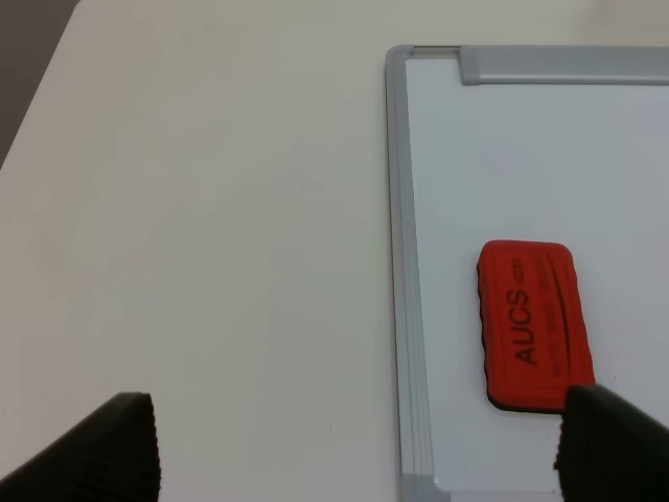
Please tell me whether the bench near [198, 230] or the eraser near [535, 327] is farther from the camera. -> the bench
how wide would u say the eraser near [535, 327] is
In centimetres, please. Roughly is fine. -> 6 cm
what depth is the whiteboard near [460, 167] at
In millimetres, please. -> 483 mm
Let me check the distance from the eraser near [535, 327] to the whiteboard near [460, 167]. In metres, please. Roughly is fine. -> 0.16 m
